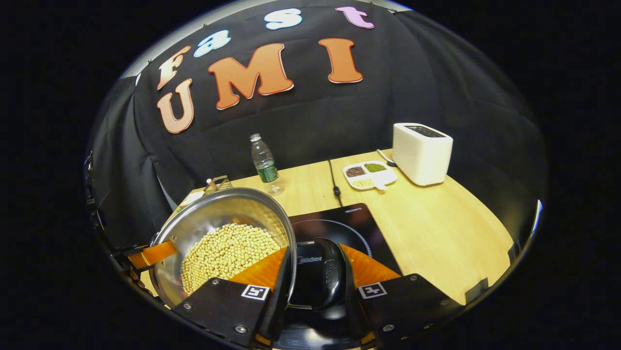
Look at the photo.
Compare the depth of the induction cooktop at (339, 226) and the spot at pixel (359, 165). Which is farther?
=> The spot at pixel (359, 165)
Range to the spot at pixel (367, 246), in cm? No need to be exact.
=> 23 centimetres
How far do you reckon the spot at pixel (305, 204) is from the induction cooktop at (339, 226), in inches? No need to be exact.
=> 7 inches
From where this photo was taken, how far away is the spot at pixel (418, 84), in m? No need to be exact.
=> 0.50 metres
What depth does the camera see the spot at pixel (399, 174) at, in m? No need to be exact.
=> 0.45 metres
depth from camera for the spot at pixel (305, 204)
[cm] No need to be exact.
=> 44 centimetres
